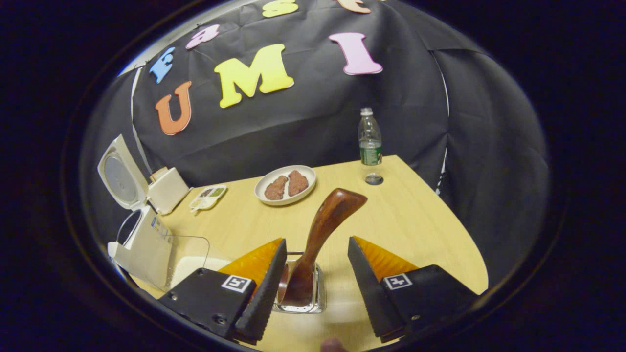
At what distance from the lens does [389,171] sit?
447 mm

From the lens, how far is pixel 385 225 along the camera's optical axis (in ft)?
0.913

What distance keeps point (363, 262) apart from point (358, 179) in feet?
1.219

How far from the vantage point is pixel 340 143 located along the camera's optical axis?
64.0 cm

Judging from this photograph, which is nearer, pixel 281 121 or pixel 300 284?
pixel 300 284

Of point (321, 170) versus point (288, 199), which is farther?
point (321, 170)

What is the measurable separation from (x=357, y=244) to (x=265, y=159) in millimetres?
624

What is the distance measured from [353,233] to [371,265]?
0.199 meters

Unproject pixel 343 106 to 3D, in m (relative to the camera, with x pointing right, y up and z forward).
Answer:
(0.117, 0.330, 0.567)

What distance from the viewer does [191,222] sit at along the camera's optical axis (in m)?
0.406

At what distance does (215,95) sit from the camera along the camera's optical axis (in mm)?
530

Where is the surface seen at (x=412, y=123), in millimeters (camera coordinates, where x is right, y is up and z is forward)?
(456, 291, 580)

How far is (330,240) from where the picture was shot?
0.279 metres

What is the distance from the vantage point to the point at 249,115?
1.919 ft

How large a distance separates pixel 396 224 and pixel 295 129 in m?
0.534

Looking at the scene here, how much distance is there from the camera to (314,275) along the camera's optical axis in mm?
139

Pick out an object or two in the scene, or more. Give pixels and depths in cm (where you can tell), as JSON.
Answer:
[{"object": "small divided dish", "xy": [208, 195], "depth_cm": 53.2}, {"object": "white plate", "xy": [286, 185], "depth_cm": 50.5}, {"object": "clear container", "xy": [188, 256]}, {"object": "clear water bottle", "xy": [370, 144]}, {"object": "wooden spoon", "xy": [320, 234], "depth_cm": 12.6}, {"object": "white rice cooker", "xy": [139, 239]}]

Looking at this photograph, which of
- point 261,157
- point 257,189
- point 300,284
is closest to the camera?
point 300,284
